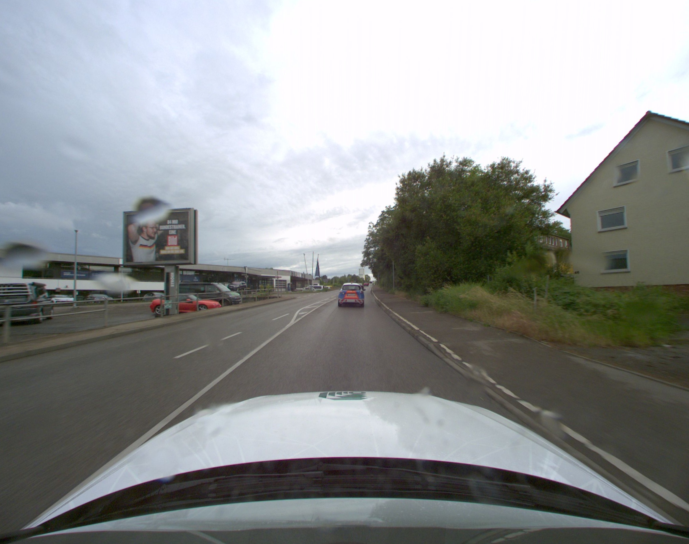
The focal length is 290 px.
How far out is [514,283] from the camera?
11.2 meters

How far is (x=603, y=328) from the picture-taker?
7.35 meters

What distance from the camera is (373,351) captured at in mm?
6479

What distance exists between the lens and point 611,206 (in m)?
18.9

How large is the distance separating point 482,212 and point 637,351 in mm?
13265

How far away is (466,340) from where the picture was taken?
700 cm

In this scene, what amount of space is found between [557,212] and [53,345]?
24170 mm

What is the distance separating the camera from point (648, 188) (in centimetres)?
1763

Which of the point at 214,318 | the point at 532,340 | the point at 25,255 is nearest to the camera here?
the point at 532,340

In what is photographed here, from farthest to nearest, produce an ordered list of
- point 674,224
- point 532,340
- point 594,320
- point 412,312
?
point 674,224, point 412,312, point 594,320, point 532,340

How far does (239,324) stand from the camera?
34.4 feet

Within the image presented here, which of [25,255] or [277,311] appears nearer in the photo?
[277,311]

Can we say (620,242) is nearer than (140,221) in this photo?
No

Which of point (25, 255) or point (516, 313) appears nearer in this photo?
point (516, 313)

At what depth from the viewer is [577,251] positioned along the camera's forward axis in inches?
796

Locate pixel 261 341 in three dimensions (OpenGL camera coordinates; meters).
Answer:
(-2.16, -1.79, -7.34)

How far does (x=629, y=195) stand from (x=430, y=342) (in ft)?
66.0

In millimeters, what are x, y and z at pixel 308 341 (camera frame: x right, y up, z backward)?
(-955, -1794, -7393)

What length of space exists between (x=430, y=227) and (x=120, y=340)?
18.4 m

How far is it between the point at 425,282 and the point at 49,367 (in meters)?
17.5

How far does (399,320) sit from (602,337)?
18.8 ft

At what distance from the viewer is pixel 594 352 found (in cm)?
573

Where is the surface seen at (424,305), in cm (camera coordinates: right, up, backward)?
(456, -193, -1662)
